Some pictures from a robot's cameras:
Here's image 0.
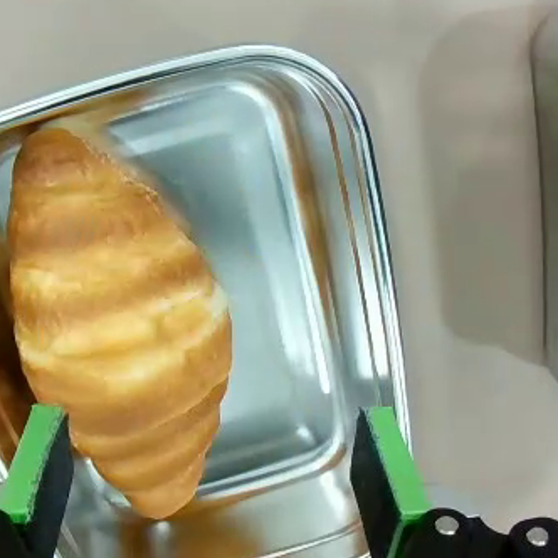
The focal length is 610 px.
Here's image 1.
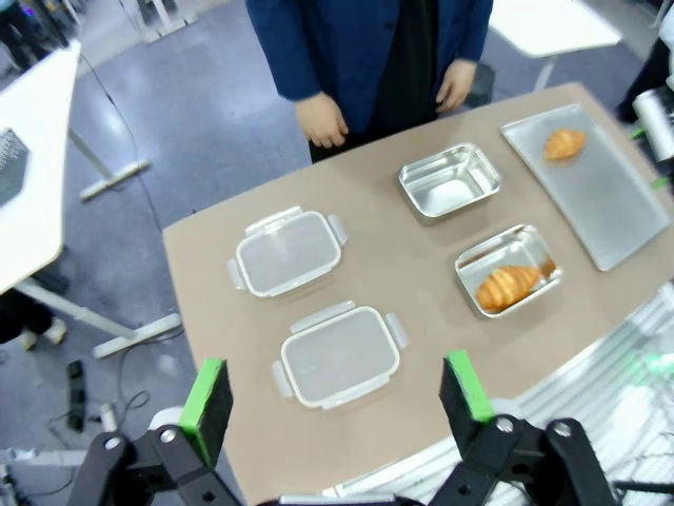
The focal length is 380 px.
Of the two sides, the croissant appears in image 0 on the left.
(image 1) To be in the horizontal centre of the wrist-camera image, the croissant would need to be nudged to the left.
